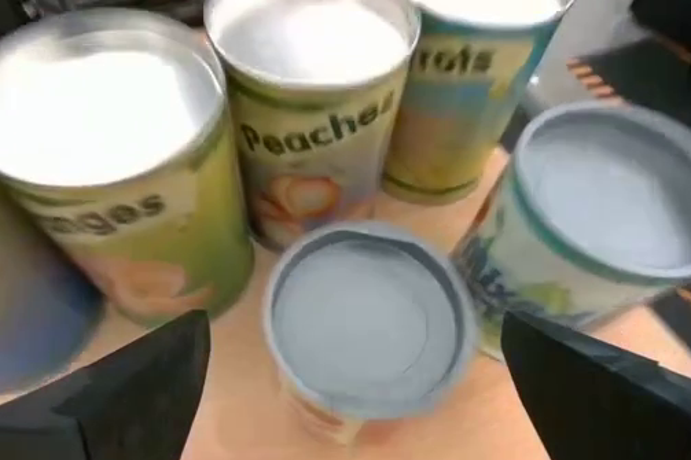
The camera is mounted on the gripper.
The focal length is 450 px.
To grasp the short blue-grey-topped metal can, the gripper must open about 6.3 centimeters.
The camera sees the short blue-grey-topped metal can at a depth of 13.5 centimeters.
